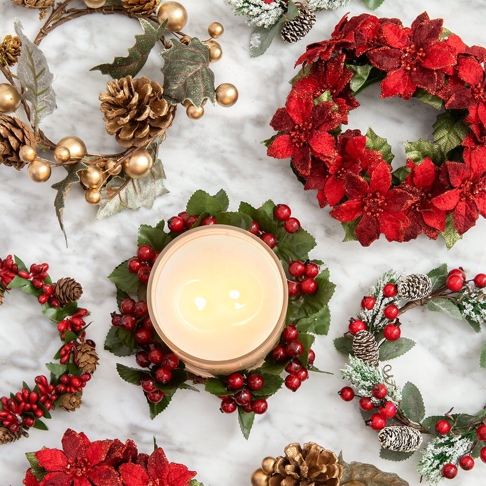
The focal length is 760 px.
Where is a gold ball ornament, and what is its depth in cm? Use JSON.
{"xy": [138, 164], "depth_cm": 53.9}
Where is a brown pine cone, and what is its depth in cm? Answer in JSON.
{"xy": [135, 110], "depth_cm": 52.5}
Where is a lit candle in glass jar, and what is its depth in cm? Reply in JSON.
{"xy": [219, 299], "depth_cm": 50.8}
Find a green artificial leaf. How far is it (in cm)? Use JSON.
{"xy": [35, 78], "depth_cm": 52.0}
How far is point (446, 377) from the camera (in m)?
0.573
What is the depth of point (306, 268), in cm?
54.4
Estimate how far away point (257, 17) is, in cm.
56.3
